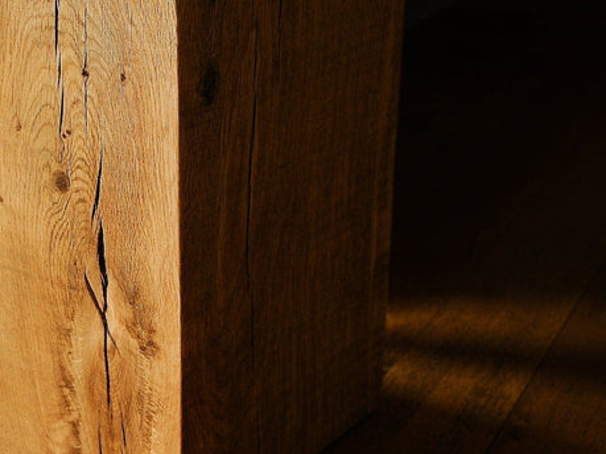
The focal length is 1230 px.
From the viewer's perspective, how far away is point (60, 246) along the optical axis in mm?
928

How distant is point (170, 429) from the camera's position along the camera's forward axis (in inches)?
36.4

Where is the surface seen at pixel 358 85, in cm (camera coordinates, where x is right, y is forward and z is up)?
(5, 102, 12)

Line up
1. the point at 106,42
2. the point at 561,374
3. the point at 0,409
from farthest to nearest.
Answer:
the point at 561,374
the point at 0,409
the point at 106,42

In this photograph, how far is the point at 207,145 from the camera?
868 millimetres

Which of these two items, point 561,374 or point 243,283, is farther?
point 561,374

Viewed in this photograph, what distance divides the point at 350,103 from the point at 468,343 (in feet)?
1.20

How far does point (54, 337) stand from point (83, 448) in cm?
9

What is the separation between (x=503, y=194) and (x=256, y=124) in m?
0.83

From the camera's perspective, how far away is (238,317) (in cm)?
95

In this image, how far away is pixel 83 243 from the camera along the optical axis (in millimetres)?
917

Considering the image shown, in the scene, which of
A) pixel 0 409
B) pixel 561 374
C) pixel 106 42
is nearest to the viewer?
pixel 106 42

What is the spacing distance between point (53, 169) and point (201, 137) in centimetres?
13

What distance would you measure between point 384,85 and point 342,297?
0.19m

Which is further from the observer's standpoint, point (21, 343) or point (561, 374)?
point (561, 374)

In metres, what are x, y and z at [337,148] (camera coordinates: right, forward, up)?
(0.03, 1.02, 0.06)

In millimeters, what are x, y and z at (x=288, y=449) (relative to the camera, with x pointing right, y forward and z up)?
(-13, 1048, -186)

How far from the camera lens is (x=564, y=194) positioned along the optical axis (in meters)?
1.70

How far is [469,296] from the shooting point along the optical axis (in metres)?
1.39

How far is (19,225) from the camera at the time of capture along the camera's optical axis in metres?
0.94

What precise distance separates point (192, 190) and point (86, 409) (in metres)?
0.22

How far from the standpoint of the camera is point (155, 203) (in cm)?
87

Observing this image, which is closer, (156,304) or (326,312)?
(156,304)
